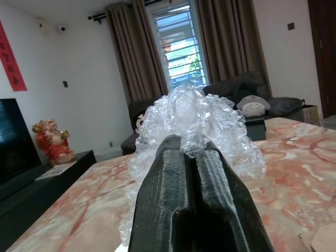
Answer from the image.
The marble table near x=294, y=174 sits 18.1 inches from the camera.
The camera is separated from the point at x=171, y=143 by 3.2 inches.
The point at x=274, y=155 is at a depth of 22.6 inches.
From the lens, the point at x=328, y=234 is about 10.6 inches away.
